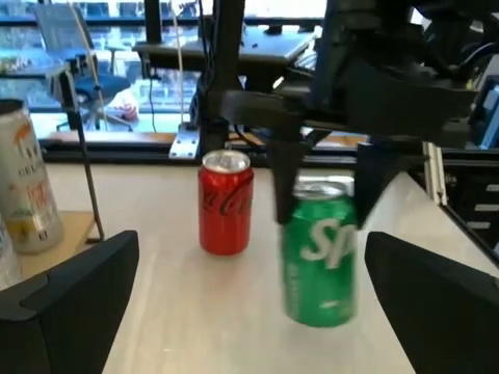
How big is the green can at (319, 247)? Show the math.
True size ≈ 11.9 cm
Endpoints: (319, 181), (319, 326)
Apparent size = 326 − 181 = 145 px
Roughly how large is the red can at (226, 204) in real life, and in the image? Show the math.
True size ≈ 13.2 cm
Endpoints: (226, 150), (226, 255)
Apparent size = 255 − 150 = 105 px
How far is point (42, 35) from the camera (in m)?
2.746
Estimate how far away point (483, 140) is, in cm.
241.8
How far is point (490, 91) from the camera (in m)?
2.506
